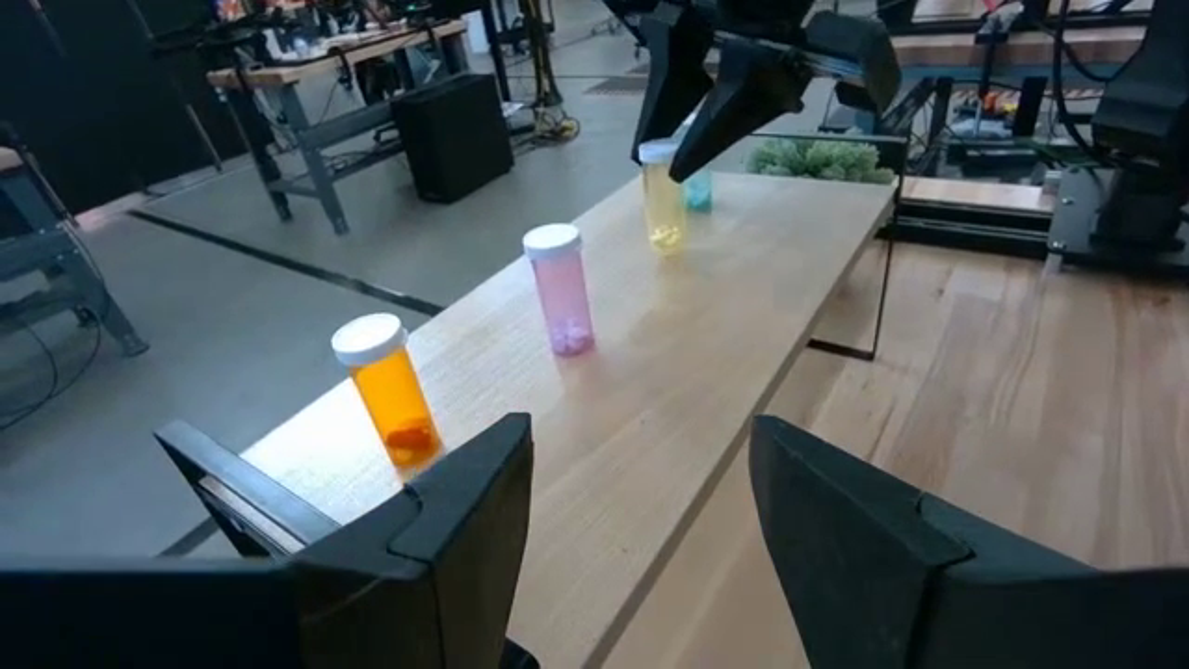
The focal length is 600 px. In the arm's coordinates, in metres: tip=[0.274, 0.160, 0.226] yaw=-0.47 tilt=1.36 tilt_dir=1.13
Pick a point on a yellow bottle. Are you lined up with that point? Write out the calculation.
Yellow bottle: at (662, 188)
Going straight down, the gripper lands: below the picture
Gap right in the picture: about 0.020 m
Gap up in the picture: about 0.255 m
Picture right, in the arm's axes = (cos(yaw), sin(yaw)) = (cos(-0.47), sin(-0.47)) = (0.892, -0.453)
Picture up, in the arm's axes = (-sin(yaw), cos(yaw)) = (0.453, 0.892)
Move = gap right * picture right + gap up * picture up = 0.020 * (0.892, -0.453) + 0.255 * (0.453, 0.892) = (0.133, 0.218) m
Goal = tip + move = (0.274, 0.160) + (0.133, 0.218) = (0.407, 0.378) m
Distance to move = sqrt(0.133^2 + 0.218^2) = 0.255 m
Lined up (within 0.02 m)? 0.255 >= 0.02, so no
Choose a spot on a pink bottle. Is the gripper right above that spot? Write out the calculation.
Pink bottle: at (550, 240)
Going straight down, the gripper lands: below the picture
Gap right in the picture: about -0.036 m
Gap up in the picture: about 0.171 m
Picture right, in the arm's axes = (cos(yaw), sin(yaw)) = (cos(-0.47), sin(-0.47)) = (0.892, -0.453)
Picture up, in the arm's axes = (-sin(yaw), cos(yaw)) = (0.453, 0.892)
Move = gap right * picture right + gap up * picture up = -0.036 * (0.892, -0.453) + 0.171 * (0.453, 0.892) = (0.045, 0.169) m
Goal = tip + move = (0.274, 0.160) + (0.045, 0.169) = (0.319, 0.329) m
Distance to move = sqrt(0.045^2 + 0.169^2) = 0.175 m
Lined up (within 0.02 m)? 0.175 >= 0.02, so no
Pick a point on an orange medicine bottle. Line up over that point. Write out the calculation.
Orange medicine bottle: at (368, 341)
Going straight down, the gripper lands: below the picture
Gap right in the picture: about -0.100 m
Gap up in the picture: about 0.105 m
Picture right, in the arm's axes = (cos(yaw), sin(yaw)) = (cos(-0.47), sin(-0.47)) = (0.892, -0.453)
Picture up, in the arm's axes = (-sin(yaw), cos(yaw)) = (0.453, 0.892)
Move = gap right * picture right + gap up * picture up = -0.100 * (0.892, -0.453) + 0.105 * (0.453, 0.892) = (-0.042, 0.139) m
Goal = tip + move = (0.274, 0.160) + (-0.042, 0.139) = (0.232, 0.299) m
Distance to move = sqrt((-0.042)^2 + 0.139^2) = 0.145 m
Lined up before moving (within 0.02 m)? 0.145 >= 0.02, so no
